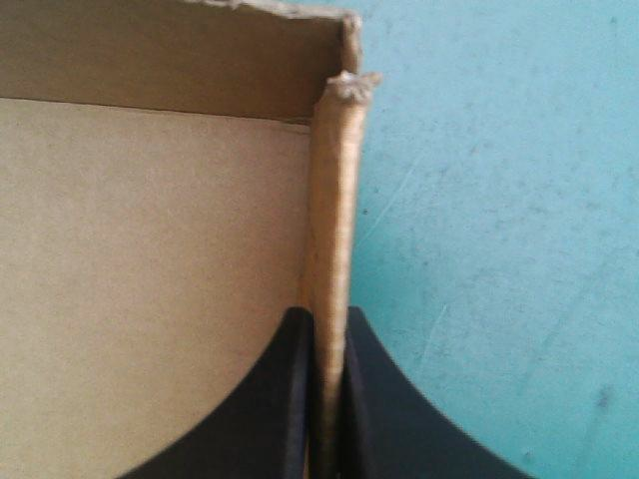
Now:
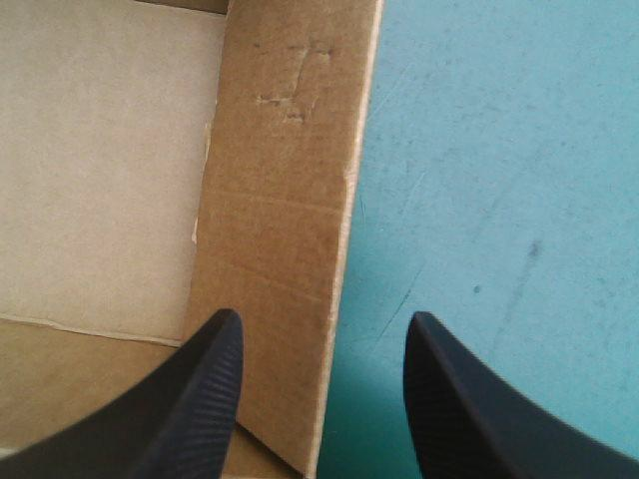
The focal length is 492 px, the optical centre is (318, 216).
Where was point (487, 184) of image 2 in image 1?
[536, 314]
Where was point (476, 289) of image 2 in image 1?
[527, 457]
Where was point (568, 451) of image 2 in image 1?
on the gripper
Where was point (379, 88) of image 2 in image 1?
[379, 192]
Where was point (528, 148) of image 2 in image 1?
[591, 262]
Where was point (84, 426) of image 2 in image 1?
on the gripper
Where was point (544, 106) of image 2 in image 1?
[611, 202]
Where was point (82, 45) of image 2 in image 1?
out of view
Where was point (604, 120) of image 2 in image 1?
out of view
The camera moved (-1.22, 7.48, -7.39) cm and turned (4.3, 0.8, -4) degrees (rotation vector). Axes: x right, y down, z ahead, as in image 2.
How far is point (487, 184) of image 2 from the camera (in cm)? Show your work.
Same point in image 1: (536, 314)
Lens distortion: small
Without the rotation = (536, 314) rotated by (-4.3, -0.8, 4) degrees = (523, 367)
Parallax in y = 367 - 184 = 183 px
Pixels from centre = 367 - 216 = 151 px
Depth = (focal length · move down - pixels from centre · move ahead) / parallax = (492 · 7.48 - 151 · (-7.39)) / 183 = (3680.16 - (-1115.89)) / 183 = 4796.05 / 183 = 26.2 cm
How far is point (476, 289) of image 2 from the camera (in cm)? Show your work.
Same point in image 1: (527, 457)
Lens distortion: small
Without the rotation = (527, 457) rotated by (-4.3, -0.8, 4) degrees = (508, 518)
Parallax in y = 518 - 289 = 229 px
Pixels from centre = 518 - 216 = 302 px
Depth = (focal length · move down - pixels from centre · move ahead) / parallax = (492 · 7.48 - 302 · (-7.39)) / 229 = (3680.16 - (-2231.78)) / 229 = 5911.94 / 229 = 25.8 cm
